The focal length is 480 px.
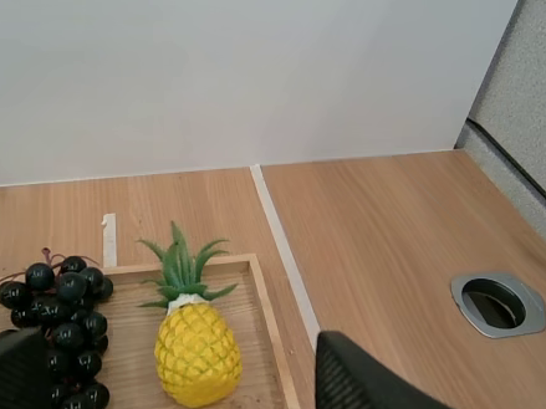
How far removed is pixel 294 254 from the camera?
1.521 ft

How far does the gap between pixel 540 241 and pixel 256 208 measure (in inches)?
11.52

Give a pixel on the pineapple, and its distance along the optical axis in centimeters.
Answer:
(195, 351), 30.4 centimeters

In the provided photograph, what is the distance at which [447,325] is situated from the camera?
42.0cm

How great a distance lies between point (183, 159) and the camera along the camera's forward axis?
1.738 ft

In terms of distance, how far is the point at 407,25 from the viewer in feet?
1.596

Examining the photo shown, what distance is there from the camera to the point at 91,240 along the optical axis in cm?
45.0

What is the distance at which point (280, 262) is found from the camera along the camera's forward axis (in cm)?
45.4

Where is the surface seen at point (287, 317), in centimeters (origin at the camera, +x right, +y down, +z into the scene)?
(1.2, 9.6, 40.9)

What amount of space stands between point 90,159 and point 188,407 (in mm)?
286

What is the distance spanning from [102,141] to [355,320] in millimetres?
305

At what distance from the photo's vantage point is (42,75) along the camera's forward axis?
0.426 m

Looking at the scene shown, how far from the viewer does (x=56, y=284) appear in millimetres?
334

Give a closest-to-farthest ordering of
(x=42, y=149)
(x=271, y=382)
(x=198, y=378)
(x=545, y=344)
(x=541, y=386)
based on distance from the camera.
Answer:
(x=198, y=378) < (x=271, y=382) < (x=541, y=386) < (x=545, y=344) < (x=42, y=149)

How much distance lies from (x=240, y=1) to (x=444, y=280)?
0.313 meters

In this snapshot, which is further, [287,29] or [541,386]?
[287,29]

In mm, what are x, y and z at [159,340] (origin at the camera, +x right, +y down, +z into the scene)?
(-78, 93, 323)

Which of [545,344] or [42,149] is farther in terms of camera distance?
[42,149]
